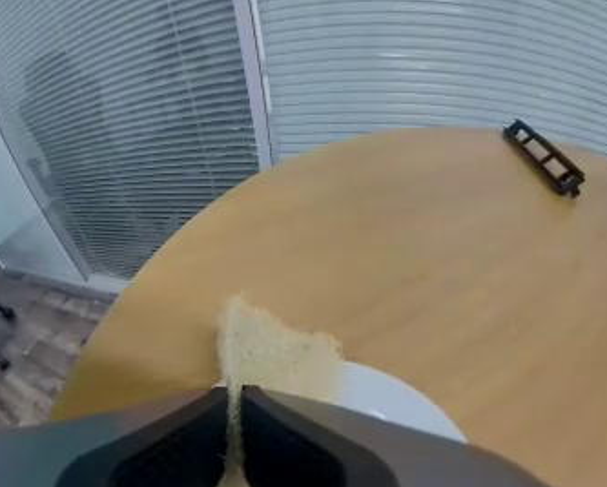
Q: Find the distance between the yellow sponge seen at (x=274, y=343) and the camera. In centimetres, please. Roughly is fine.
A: 13
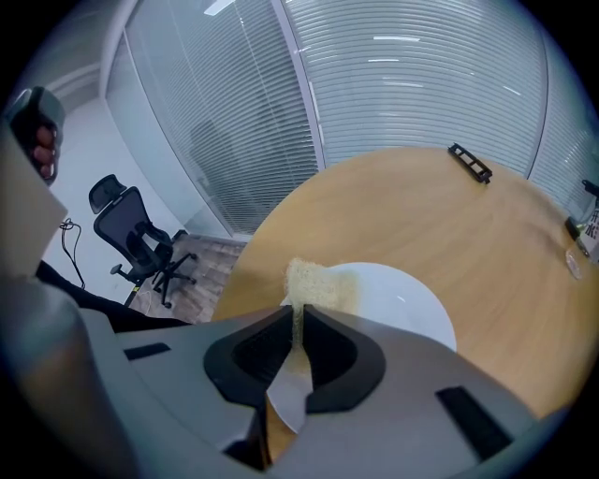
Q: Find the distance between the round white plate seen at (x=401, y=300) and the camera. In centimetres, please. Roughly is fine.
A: 10
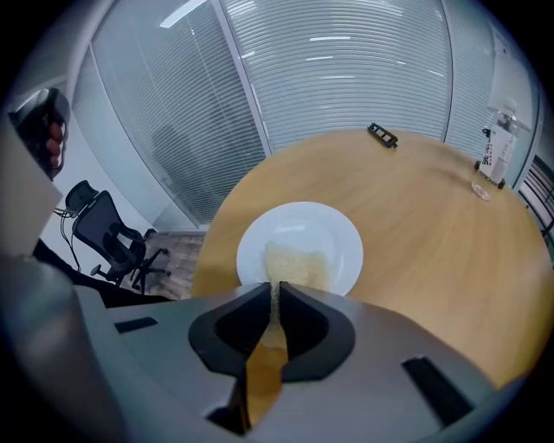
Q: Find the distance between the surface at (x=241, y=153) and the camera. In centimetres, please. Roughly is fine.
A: 72
